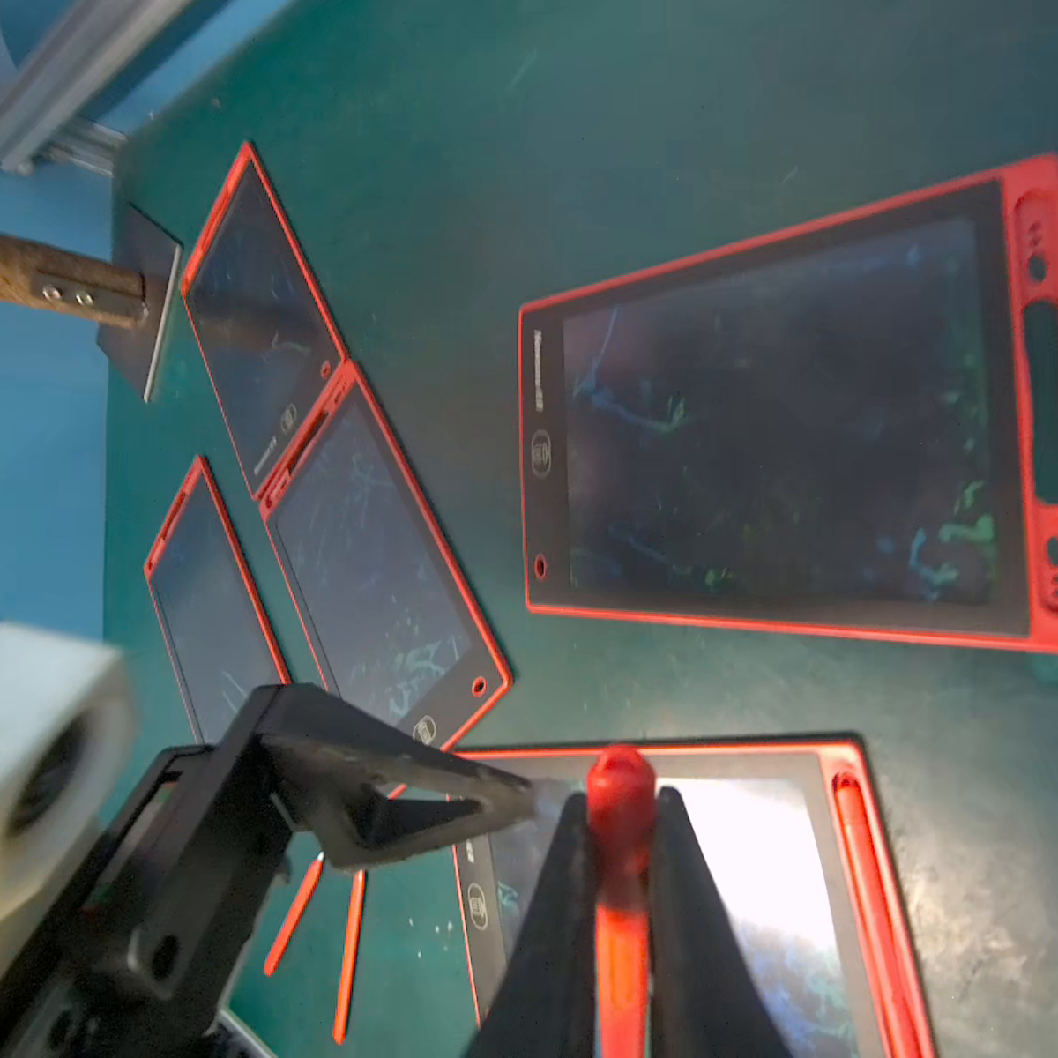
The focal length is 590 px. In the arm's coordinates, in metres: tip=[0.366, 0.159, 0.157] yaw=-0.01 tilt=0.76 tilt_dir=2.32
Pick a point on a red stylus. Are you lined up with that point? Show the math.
Red stylus: pixel (620, 881)
Spot straight below the gripper: (639, 845)
Error right in the image ≈ 0.000 m
Error up in the image ≈ -0.003 m
Image right, in the arm's axes = (cos(yaw), sin(yaw)) = (cos(-0.01), sin(-0.01)) = (1.000, -0.010)
Image up, in the arm's axes = (-sin(yaw), cos(yaw)) = (0.010, 1.000)
Move = error right * image right + error up * image up = 0.000 * (1.000, -0.010) + (-0.003) * (0.010, 1.000) = (0.000, -0.003) m
Goal = tip + move = (0.366, 0.159) + (0.000, -0.003) = (0.366, 0.156) m
Distance to move = sqrt(0.000^2 + (-0.003)^2) = 0.003 m
Lined up (within 0.02 m)? 0.003 < 0.02, so yes
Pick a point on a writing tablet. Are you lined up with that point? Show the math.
Writing tablet: pixel (798, 431)
Spot straight below the gripper: (639, 845)
Error right in the image ≈ -0.015 m, ignoring height (the point only appears right of the landing spot because of the viewpoint)
Error up in the image ≈ 0.085 m
Image right, in the arm's axes = (cos(yaw), sin(yaw)) = (cos(-0.01), sin(-0.01)) = (1.000, -0.010)
Image up, in the arm's axes = (-sin(yaw), cos(yaw)) = (0.010, 1.000)
Move = error right * image right + error up * image up = -0.015 * (1.000, -0.010) + 0.085 * (0.010, 1.000) = (-0.014, 0.085) m
Goal = tip + move = (0.366, 0.159) + (-0.014, 0.085) = (0.352, 0.244) m
Distance to move = sqrt((-0.014)^2 + 0.085^2) = 0.086 m
Lined up (within 0.02 m)? 0.086 >= 0.02, so no
